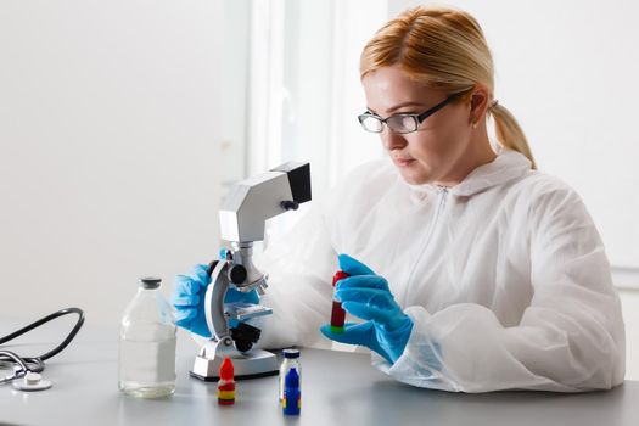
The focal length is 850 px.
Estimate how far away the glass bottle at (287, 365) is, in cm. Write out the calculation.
Endpoints: (283, 349), (283, 401)
True span ≈ 8.0 cm
Span in pixels = 401 − 349 = 52 px
Depth = focal length × true span / span in pixels = 850 × 8.0 / 52 = 130.8 cm
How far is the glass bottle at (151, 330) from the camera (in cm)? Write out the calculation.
Endpoints: (149, 276), (146, 398)
True span ≈ 20.1 cm
Span in pixels = √((149 − 146)² + (398 − 276)²) = 122 px
Depth = focal length × true span / span in pixels = 850 × 20.1 / 122 = 140.0 cm
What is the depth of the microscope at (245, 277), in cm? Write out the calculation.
Endpoints: (279, 165), (239, 377)
True span ≈ 37.7 cm
Span in pixels = √((279 − 239)² + (377 − 165)²) = 216 px
Depth = focal length × true span / span in pixels = 850 × 37.7 / 216 = 148.4 cm
